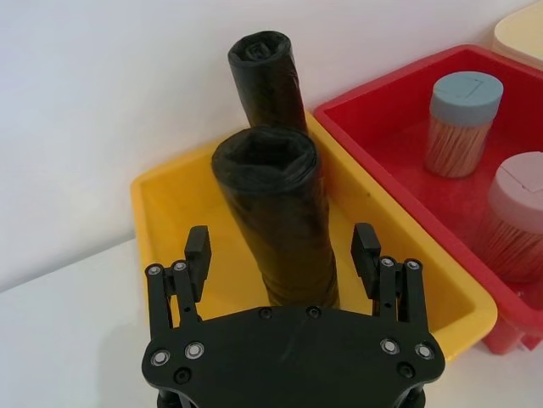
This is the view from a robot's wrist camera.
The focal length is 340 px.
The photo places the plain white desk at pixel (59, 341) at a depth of 30.4 centimeters.
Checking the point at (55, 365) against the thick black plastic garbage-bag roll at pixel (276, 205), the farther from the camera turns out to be the point at (55, 365).
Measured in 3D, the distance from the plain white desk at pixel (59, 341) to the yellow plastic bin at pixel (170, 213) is 15.3 centimeters.
